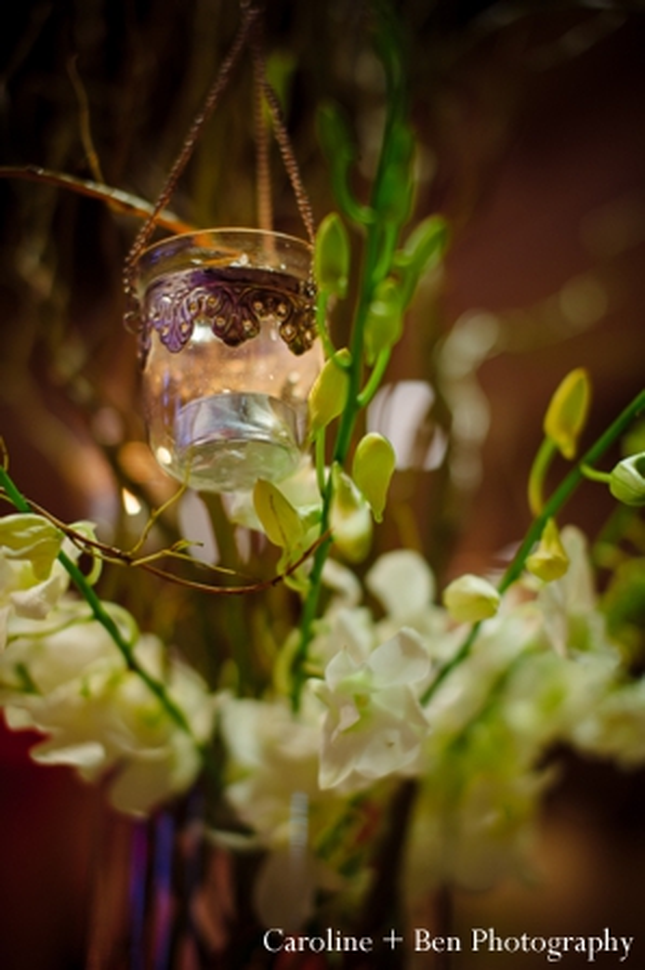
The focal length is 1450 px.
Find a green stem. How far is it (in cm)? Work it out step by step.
Location: (358, 341)
Edges: (299, 704), (384, 16)
Span in the image = sqrt((384 - 299)^2 + (704 - 16)^2) = 693 px
Real span: about 23.8 cm
Distance = focal length * real span / span in the image = 1450 * 23.8 / 693 = 49.8 cm
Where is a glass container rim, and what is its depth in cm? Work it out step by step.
Location: (208, 239)
Edges: (139, 258), (310, 243)
Span in the image = sqrt((310 - 139)^2 + (258 - 243)^2) = 172 px
Real span: about 5.8 cm
Distance = focal length * real span / span in the image = 1450 * 5.8 / 172 = 48.9 cm
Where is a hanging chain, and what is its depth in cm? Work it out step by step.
Location: (260, 146)
Edges: (256, 27), (265, 230)
Span in the image = sqrt((265 - 256)^2 + (230 - 27)^2) = 203 px
Real span: about 8.2 cm
Distance = focal length * real span / span in the image = 1450 * 8.2 / 203 = 58.6 cm
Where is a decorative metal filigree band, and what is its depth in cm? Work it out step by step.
Location: (230, 308)
Edges: (143, 310), (314, 306)
Span in the image = sqrt((314 - 143)^2 + (310 - 306)^2) = 171 px
Real span: about 5.6 cm
Distance = focal length * real span / span in the image = 1450 * 5.6 / 171 = 47.5 cm
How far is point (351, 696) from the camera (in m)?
0.503
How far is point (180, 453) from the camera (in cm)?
47.5
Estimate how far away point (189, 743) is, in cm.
60.1
